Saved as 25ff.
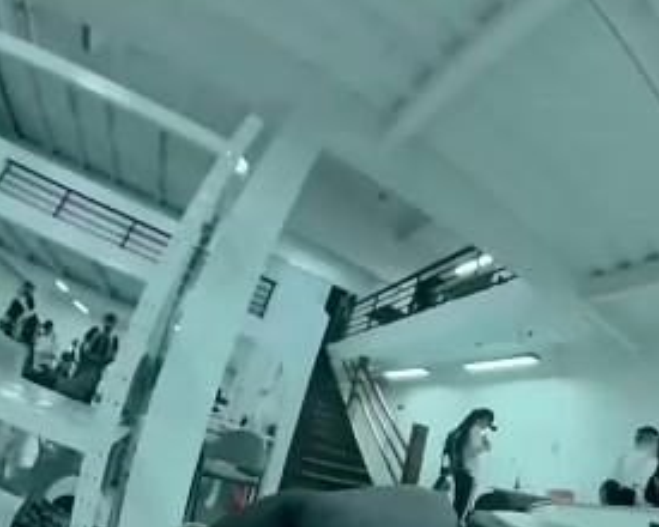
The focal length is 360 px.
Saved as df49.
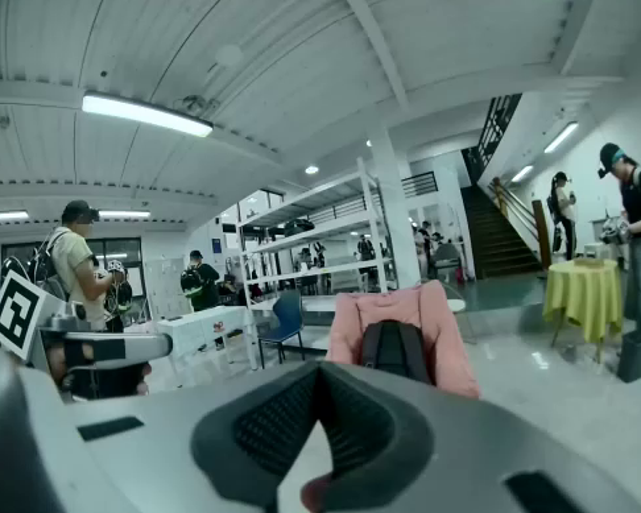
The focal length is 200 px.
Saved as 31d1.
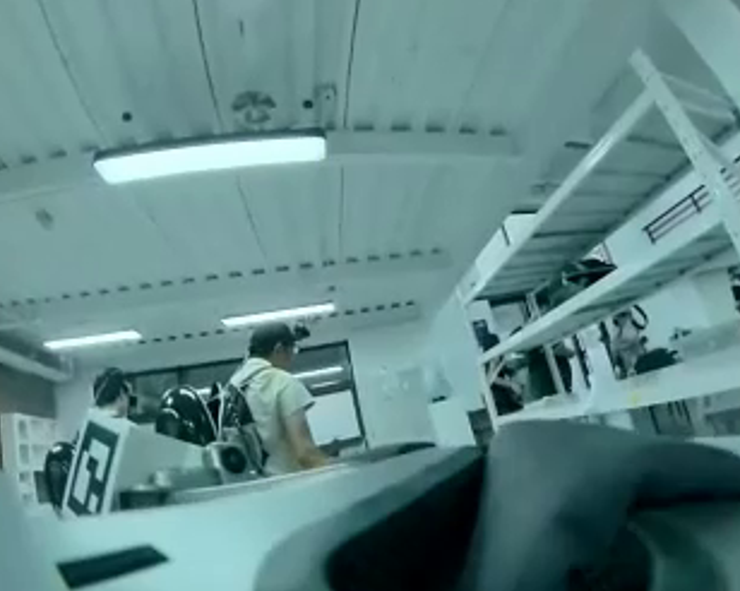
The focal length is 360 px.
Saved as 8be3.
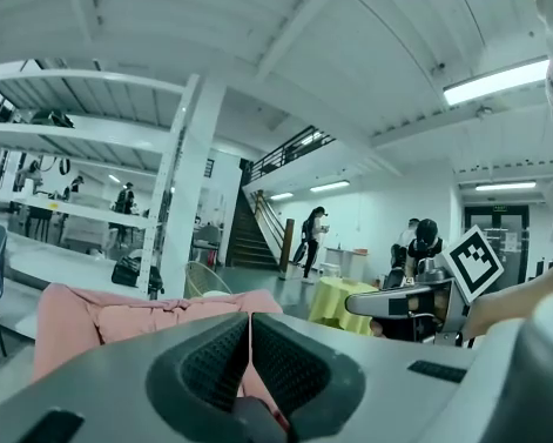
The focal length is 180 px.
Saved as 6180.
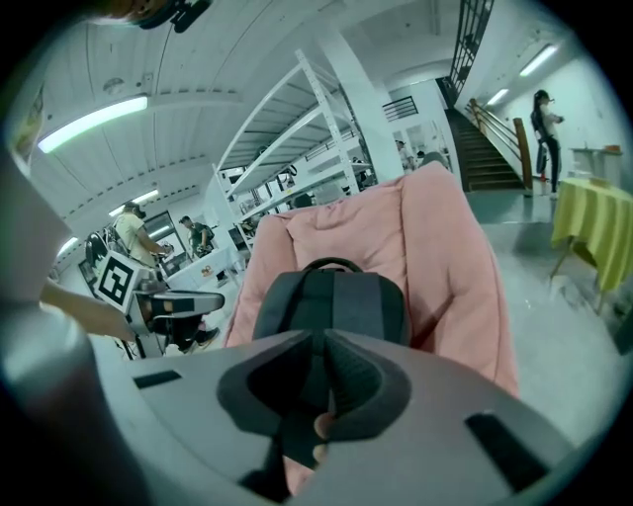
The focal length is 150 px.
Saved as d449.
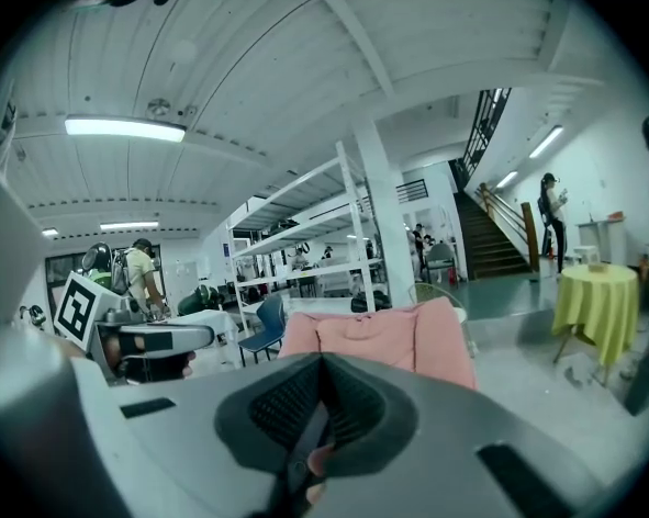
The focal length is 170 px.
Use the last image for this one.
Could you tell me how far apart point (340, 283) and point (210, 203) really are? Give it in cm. around 335 centimetres
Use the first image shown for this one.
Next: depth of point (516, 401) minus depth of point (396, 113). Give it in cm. around 175 centimetres
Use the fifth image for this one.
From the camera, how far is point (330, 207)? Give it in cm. around 45 centimetres
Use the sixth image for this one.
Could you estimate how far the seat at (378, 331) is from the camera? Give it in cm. around 53 centimetres
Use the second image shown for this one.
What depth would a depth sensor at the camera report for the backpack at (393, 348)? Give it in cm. around 81 centimetres
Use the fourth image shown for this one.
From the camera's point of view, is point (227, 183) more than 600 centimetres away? no
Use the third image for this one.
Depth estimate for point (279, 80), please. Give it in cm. around 181 centimetres
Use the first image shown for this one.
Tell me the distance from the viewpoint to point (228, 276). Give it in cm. around 150 centimetres
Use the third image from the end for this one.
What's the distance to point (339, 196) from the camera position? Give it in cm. around 456 centimetres
